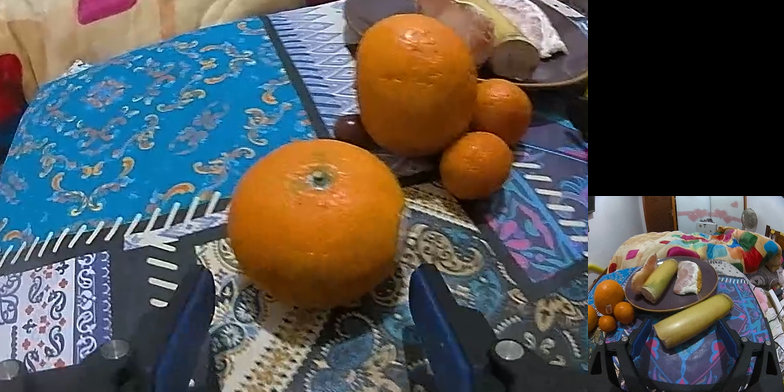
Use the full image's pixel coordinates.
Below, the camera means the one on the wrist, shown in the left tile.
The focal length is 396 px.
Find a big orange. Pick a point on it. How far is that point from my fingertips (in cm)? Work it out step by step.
Where the fingertips would meet: pixel (313, 274), depth ≈ 13.1 cm
Big orange: pixel (316, 220), depth ≈ 11.6 cm
Forward = object depth - fingertip depth = 11.6 - 13.1 = -1.5 cm
Right of the fingertips ≈ 0.1 cm
Down from the fingertips ≈ -2.0 cm
Distance = √(forward² + right² + down²) = √((-1.5)² + 0.1² + (-2.0)²) = 2.5 cm
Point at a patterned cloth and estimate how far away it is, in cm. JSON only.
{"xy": [147, 117], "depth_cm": 22.6}
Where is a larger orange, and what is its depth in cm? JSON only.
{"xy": [414, 83], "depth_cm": 15.1}
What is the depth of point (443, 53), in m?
0.15
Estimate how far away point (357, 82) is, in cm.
17.2
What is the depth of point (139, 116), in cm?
22.8
